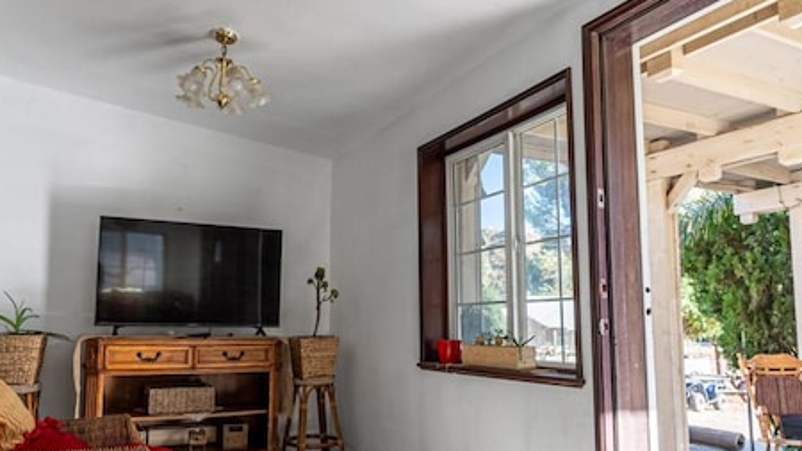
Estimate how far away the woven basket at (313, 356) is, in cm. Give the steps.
Opposite edges: (289, 355), (337, 355)
True size ≈ 31.7 cm
Apparent size = 337 - 289 = 48 px
Focal length ≈ 600 px
Distance from the camera = focal length * true size / apparent size = 600 * 31.7 / 48 = 396.2 cm
